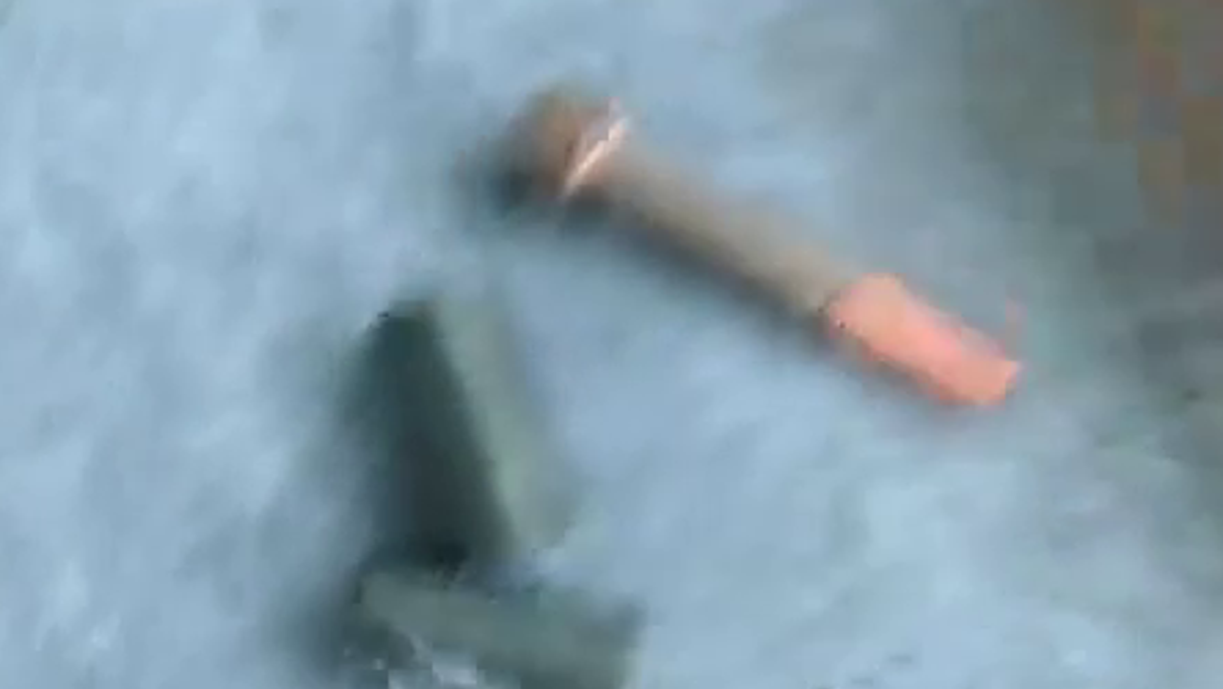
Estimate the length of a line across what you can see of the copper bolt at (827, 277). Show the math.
True size ≈ 7.8 cm
Endpoints: (520, 119), (1015, 374)
Size in pixels = √((1015 - 520)² + (374 - 119)²) = 557 px
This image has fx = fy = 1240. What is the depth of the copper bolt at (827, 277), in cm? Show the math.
Distance = focal length · true size / size in pixels = 1240 · 7.8 / 557 = 17.4 cm
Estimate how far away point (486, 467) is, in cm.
15.4
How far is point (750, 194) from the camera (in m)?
0.178
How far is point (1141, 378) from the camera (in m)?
0.181
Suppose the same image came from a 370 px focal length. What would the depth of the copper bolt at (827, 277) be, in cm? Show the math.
Distance = focal length · true size / size in pixels = 370 · 7.8 / 557 = 5.2 cm
